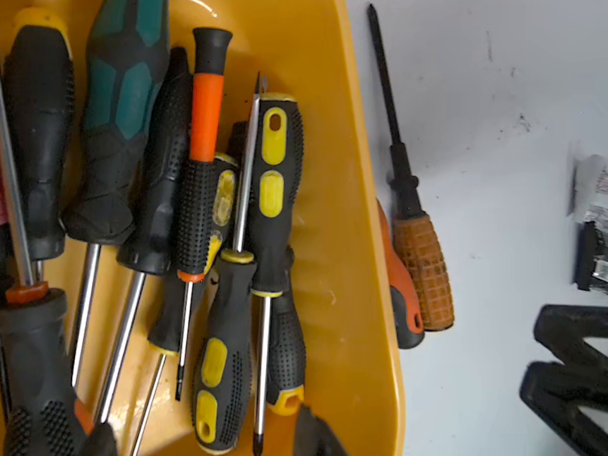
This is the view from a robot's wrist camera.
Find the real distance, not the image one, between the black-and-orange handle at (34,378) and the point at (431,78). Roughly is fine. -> 288 mm
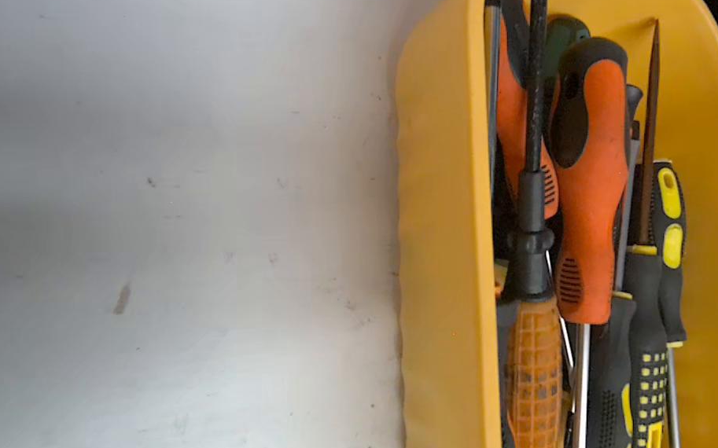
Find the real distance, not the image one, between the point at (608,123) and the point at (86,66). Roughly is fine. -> 164 mm
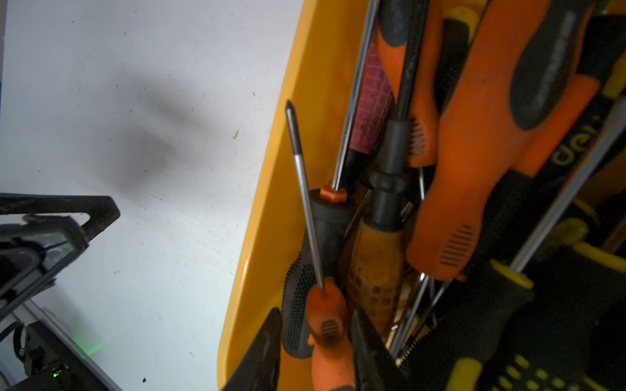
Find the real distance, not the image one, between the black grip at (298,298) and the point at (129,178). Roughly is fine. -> 214 mm
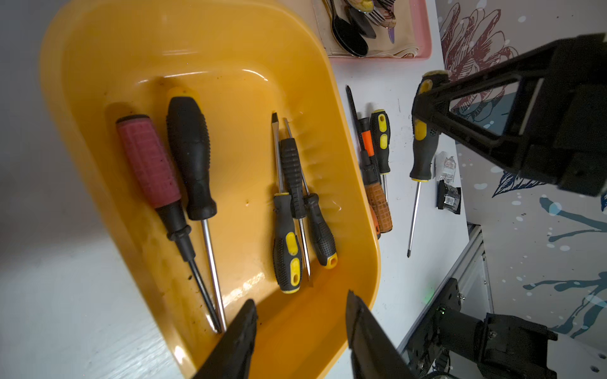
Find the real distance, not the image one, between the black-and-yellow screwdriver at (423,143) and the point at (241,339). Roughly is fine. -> 162 mm
